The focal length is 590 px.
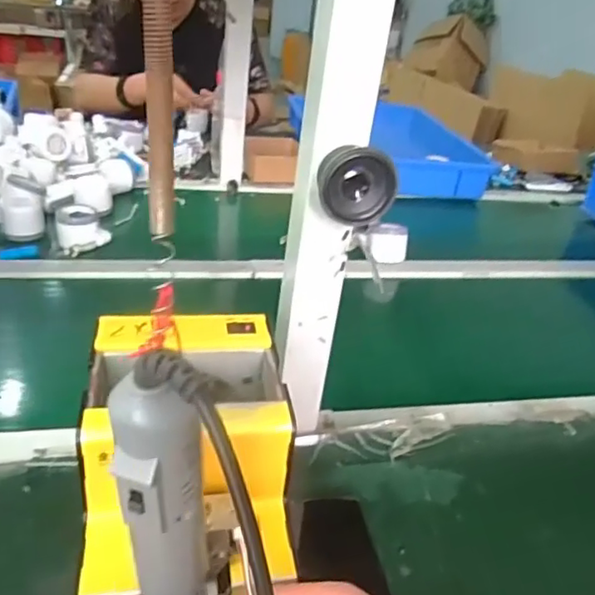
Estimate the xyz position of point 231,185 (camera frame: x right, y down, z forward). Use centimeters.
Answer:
(-12.4, -21.0, 111.0)

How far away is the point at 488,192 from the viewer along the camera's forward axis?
1326 mm

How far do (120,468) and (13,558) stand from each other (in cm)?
26.4

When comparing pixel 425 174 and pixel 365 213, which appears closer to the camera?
pixel 365 213

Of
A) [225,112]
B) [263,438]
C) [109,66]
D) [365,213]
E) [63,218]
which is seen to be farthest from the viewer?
[109,66]

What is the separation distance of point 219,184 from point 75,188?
0.268 m

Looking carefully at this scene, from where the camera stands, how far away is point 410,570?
1.458ft

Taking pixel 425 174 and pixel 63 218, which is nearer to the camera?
pixel 63 218

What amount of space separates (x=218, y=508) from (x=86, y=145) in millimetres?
896

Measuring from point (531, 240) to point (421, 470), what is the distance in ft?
2.759

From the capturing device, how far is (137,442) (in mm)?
206

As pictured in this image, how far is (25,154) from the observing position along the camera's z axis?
3.317 feet

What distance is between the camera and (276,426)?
35.6 centimetres

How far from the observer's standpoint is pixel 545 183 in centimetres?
137.3

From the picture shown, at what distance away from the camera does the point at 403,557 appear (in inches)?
17.77

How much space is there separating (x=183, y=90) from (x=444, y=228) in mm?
705

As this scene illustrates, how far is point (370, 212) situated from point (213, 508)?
0.216 m

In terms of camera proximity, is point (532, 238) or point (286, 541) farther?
point (532, 238)

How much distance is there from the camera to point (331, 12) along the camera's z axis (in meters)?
0.374

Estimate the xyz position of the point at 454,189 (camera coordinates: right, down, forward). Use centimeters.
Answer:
(32.4, -22.3, 121.5)

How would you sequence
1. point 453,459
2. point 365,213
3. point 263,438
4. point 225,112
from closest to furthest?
1. point 263,438
2. point 365,213
3. point 453,459
4. point 225,112

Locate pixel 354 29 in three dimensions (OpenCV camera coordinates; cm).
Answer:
(3.6, -17.1, 37.6)

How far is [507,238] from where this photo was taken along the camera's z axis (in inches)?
49.41
